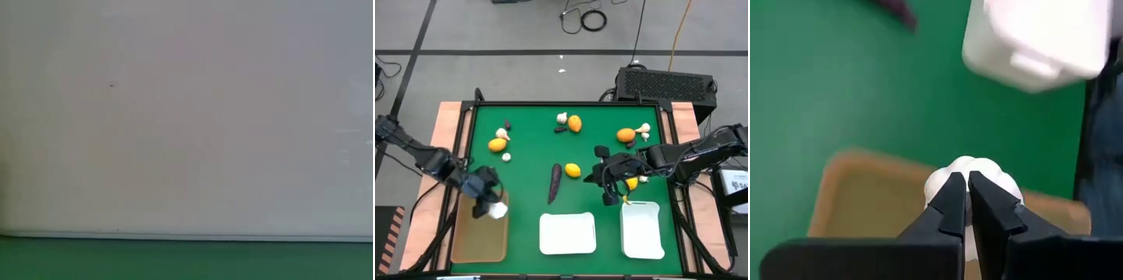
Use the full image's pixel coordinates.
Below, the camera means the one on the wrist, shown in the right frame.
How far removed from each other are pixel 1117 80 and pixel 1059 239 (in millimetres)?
425

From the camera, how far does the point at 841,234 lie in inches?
8.08

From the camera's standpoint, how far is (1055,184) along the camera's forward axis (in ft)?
1.088

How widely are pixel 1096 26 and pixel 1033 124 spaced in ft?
0.420

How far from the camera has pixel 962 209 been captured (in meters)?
0.071

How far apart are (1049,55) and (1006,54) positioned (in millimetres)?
40

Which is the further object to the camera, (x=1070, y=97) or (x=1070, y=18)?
(x=1070, y=97)

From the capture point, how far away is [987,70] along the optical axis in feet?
0.984

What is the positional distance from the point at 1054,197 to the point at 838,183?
0.885ft

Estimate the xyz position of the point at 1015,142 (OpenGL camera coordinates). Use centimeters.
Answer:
(9.9, -0.3, -31.6)

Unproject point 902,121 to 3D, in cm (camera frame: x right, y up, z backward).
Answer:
(-3.6, 1.9, -26.7)

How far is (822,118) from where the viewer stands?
24.0 cm

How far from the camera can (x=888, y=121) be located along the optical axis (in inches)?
10.32

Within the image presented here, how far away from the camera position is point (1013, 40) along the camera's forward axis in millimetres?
230

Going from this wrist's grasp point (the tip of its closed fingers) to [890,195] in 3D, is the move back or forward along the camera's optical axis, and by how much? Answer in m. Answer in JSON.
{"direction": "forward", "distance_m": 0.109}

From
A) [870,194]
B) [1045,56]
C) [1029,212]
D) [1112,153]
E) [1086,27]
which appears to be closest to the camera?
[1029,212]

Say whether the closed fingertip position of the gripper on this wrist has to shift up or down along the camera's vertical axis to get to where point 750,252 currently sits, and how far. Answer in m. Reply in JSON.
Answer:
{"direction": "down", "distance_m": 0.074}

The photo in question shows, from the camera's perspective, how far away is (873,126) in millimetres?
256

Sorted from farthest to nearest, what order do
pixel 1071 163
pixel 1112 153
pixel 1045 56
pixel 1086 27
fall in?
pixel 1112 153 > pixel 1071 163 > pixel 1086 27 > pixel 1045 56

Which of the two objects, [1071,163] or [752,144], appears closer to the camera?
[752,144]

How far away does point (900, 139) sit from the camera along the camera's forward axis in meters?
0.265

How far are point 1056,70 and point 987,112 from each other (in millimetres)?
88

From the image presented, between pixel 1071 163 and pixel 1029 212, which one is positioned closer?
pixel 1029 212

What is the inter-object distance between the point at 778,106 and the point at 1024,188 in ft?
0.924

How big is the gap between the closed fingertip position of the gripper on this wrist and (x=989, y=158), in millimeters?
198

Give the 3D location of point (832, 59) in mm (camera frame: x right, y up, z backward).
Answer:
(-101, 78, -247)

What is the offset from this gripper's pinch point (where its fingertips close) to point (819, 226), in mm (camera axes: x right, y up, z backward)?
(-100, -45, -80)
